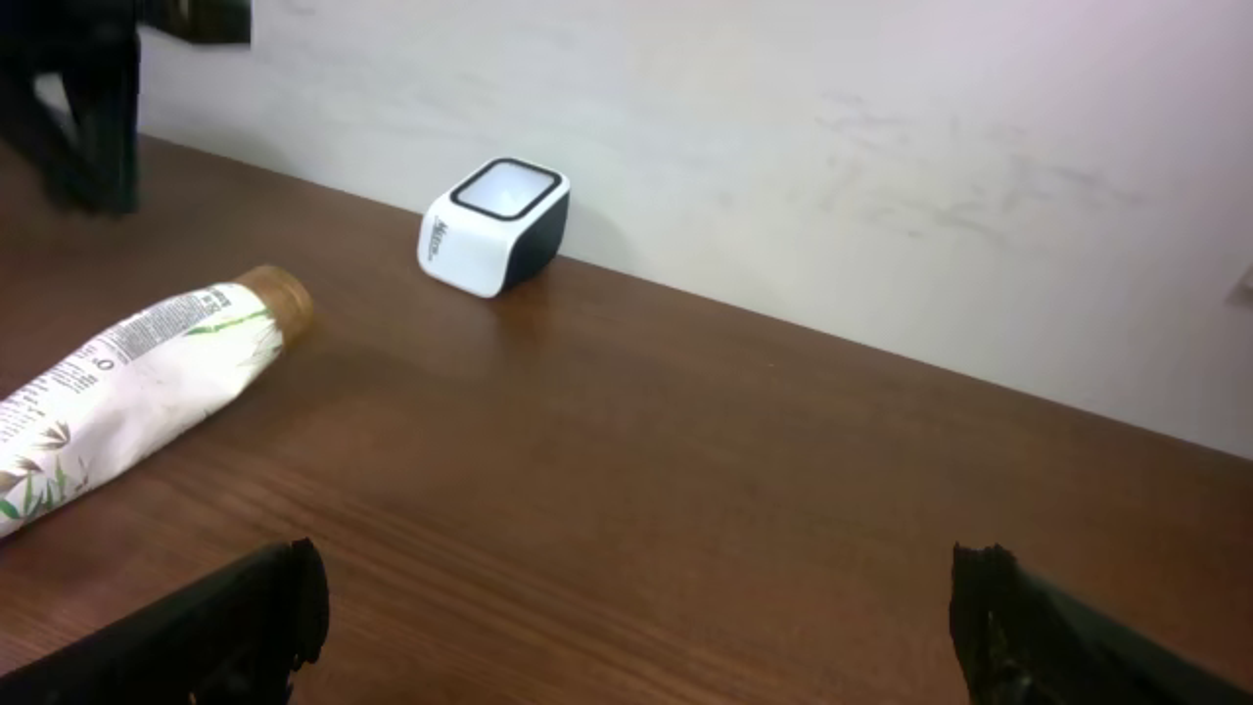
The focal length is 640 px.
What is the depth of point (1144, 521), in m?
0.436
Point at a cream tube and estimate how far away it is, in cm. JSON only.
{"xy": [171, 363], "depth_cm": 31.0}
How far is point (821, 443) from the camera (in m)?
0.443
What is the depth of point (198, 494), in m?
0.302
